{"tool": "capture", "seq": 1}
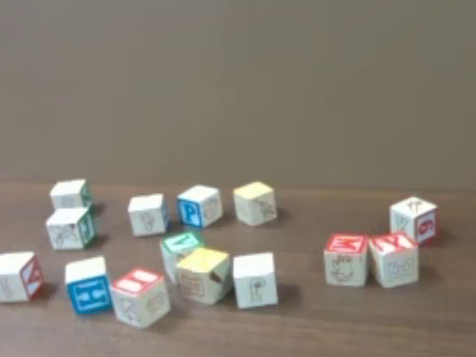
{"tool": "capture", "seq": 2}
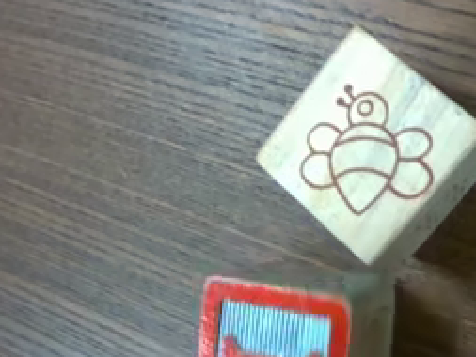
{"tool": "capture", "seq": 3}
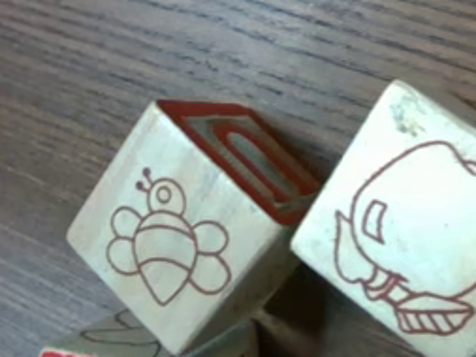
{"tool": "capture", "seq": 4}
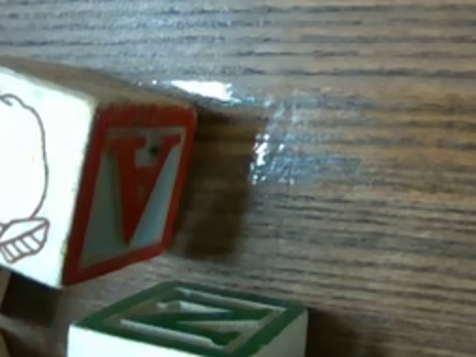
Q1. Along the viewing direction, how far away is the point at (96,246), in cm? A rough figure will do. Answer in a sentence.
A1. The depth is 10 cm.

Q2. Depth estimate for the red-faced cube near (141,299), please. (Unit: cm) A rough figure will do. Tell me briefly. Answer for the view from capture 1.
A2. About 45 cm from the camera.

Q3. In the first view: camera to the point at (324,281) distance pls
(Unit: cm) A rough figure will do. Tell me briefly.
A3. 48 cm or so.

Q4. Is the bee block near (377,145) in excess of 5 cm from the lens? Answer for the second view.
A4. yes

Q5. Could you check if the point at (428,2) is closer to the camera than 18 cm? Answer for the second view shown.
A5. yes

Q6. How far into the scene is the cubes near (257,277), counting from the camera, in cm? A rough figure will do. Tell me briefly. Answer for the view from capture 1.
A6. 45 cm from the camera.

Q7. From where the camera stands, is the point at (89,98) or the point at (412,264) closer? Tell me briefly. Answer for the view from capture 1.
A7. Going with the point at (412,264).

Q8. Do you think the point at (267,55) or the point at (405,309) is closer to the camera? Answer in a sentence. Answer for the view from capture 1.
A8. The point at (405,309) is closer.

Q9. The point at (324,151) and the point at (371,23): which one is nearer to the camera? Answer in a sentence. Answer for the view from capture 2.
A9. The point at (324,151) is in front.

